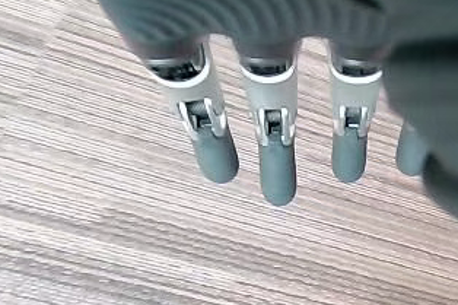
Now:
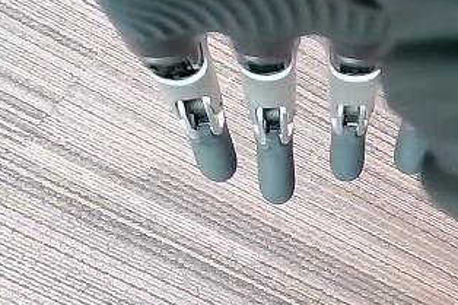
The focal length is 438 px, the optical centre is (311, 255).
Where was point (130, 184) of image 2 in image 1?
[86, 231]
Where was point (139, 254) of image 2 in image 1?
[112, 302]
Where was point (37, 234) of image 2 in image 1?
[2, 304]
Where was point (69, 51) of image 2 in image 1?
out of view
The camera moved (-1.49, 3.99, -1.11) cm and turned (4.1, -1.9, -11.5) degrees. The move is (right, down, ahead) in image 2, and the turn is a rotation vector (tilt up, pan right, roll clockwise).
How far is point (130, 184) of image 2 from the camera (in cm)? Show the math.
Match in image 1: (86, 231)
Lens distortion: small
With the camera's turn undone = (86, 231) rotated by (-4.1, 1.9, 11.5) degrees = (111, 220)
Shift in y = 220 − 184 = 36 px
Pixels from centre = 220 − 255 = -35 px
Depth = (focal length × move down − pixels from centre × move ahead) / shift = (438 × 3.99 − (-35) × (-1.11)) / 36 = (1747.62 − 38.85) / 36 = 1708.77 / 36 = 47.5 cm
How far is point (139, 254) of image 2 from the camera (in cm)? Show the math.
Match in image 1: (112, 302)
Lens distortion: small
With the camera's turn undone = (112, 302) rotated by (-4.1, 1.9, 11.5) degrees = (119, 294)
Shift in y = 294 − 254 = 40 px
Pixels from centre = 294 − 255 = 39 px
Depth = (focal length × move down − pixels from centre × move ahead) / shift = (438 × 3.99 − 39 × (-1.11)) / 40 = (1747.62 − (-43.29)) / 40 = 1790.91 / 40 = 44.8 cm
